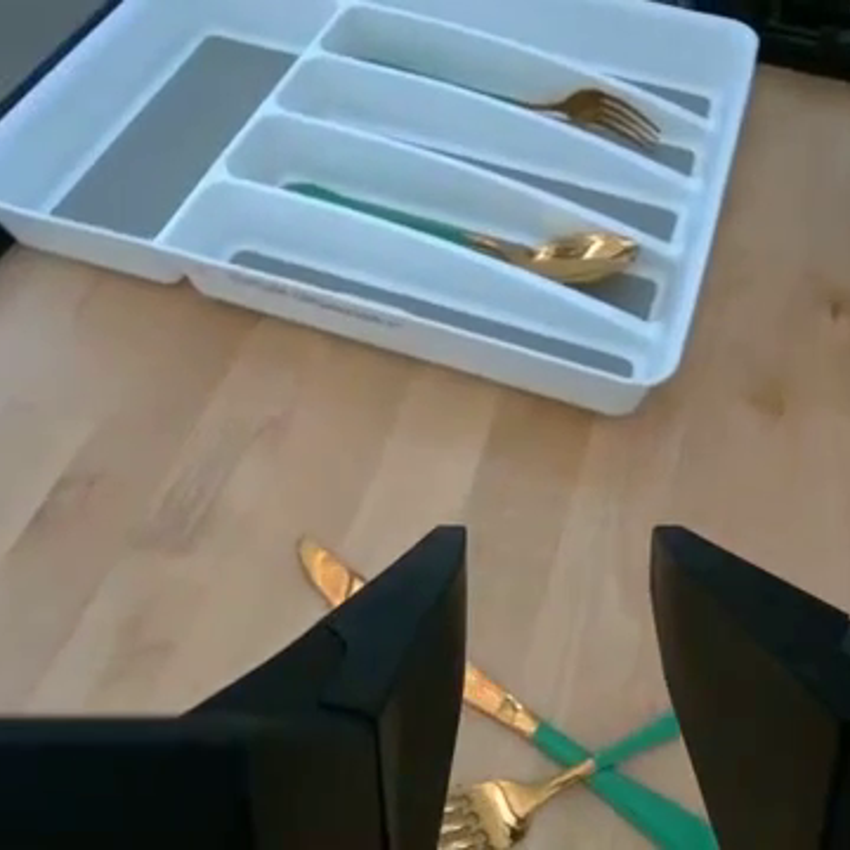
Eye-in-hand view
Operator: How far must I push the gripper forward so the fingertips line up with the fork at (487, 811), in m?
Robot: 0.130 m
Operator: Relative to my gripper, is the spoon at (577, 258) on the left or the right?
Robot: Right
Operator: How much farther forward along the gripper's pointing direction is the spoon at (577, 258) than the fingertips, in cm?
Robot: 32.1 cm
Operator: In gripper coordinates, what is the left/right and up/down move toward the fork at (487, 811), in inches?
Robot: 0.6 in left and 7.2 in down
